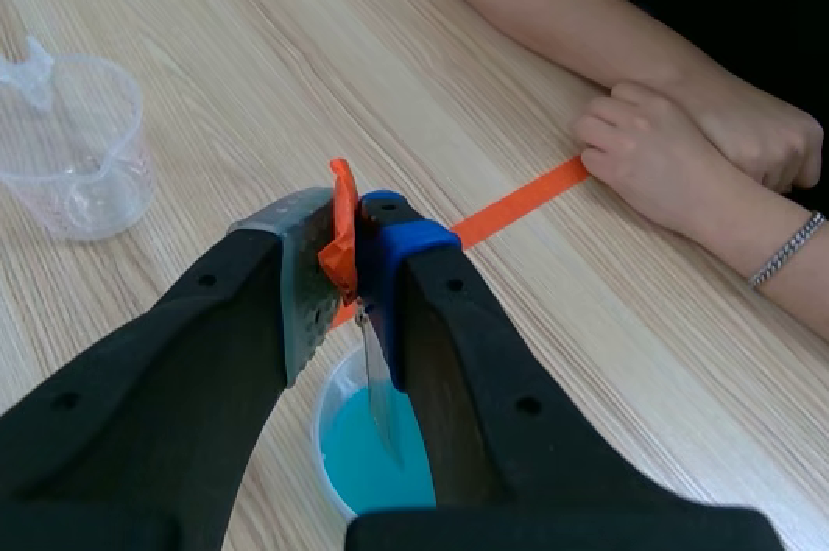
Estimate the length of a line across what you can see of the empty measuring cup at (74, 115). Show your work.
Actual span ≈ 10.0 cm
Endpoints: (33, 215), (99, 57)
Span in pixels = √((99 − 33)² + (215 − 57)²) = 171 px
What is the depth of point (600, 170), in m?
0.441
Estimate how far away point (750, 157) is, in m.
0.426
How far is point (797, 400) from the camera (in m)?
0.381
